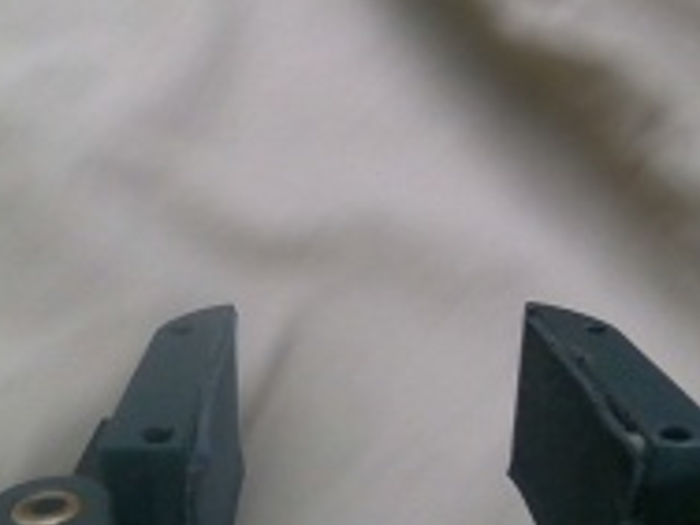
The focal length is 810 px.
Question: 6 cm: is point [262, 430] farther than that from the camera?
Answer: Yes.

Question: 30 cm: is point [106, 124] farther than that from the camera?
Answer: No.

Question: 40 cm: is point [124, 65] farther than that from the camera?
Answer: No.

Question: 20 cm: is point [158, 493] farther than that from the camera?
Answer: No.

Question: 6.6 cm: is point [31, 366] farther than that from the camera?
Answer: Yes.

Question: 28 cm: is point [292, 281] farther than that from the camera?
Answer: No.

